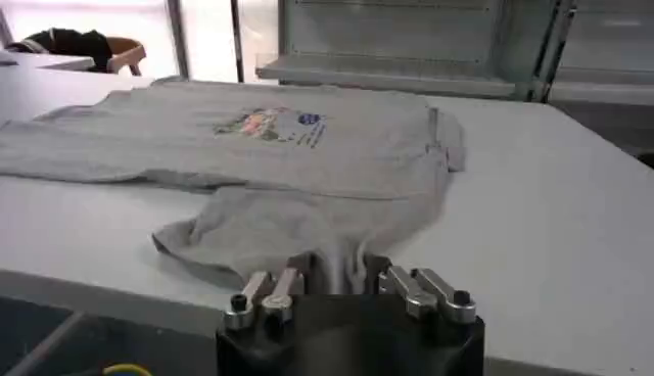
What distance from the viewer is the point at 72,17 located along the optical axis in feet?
6.407

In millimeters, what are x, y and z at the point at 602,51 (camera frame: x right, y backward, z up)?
(917, -1132, 482)

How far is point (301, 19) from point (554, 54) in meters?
0.869

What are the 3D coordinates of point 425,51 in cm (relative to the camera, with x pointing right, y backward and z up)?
(35.1, -124.9, 52.9)

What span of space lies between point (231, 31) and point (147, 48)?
1.928 feet

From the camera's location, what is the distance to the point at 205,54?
75.05 inches

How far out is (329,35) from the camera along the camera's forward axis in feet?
4.178

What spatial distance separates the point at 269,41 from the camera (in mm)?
1311

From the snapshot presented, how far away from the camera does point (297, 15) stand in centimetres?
131.2

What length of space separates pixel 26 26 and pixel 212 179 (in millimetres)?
2565

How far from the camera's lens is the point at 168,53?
197.5 cm

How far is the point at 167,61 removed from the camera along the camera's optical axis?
2000 mm

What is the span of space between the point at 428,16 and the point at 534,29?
0.384 meters

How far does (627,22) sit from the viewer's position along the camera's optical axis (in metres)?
1.146

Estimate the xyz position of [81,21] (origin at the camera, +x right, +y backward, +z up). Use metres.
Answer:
(-1.462, -1.958, 1.008)

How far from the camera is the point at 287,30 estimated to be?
1.299 m
